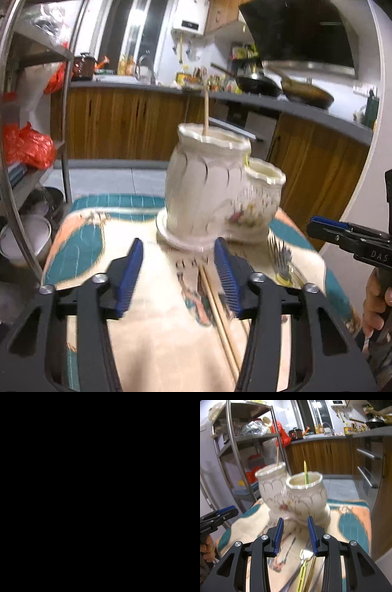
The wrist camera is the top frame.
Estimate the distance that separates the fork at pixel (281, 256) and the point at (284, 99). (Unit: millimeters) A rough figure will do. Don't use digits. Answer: one thousand three hundred twenty-eight millimetres
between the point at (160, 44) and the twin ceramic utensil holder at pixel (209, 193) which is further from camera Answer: the point at (160, 44)
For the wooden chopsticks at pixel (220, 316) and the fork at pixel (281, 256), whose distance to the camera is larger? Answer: the fork
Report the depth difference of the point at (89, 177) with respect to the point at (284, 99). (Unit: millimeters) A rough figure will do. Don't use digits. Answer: one hundred ninety millimetres
